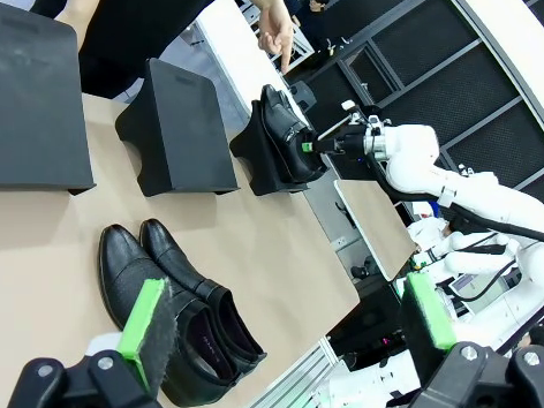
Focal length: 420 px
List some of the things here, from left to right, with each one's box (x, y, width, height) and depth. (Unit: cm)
black leather shoe: [98, 225, 141, 182], 45.8 cm
black shoe stand: [115, 59, 124, 138], 71.6 cm
black leather shoe: [139, 219, 127, 156], 59.1 cm
black shoe stand: [229, 100, 79, 96], 105.0 cm
black leather shoe: [260, 85, 66, 98], 104.1 cm

